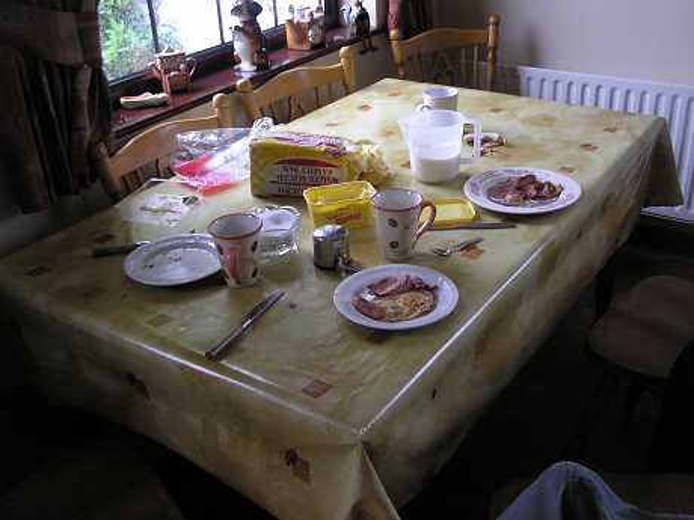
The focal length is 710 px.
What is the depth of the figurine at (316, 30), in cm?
242.0
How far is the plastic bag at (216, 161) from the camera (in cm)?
164.6
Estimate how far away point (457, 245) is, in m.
1.238
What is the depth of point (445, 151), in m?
1.481
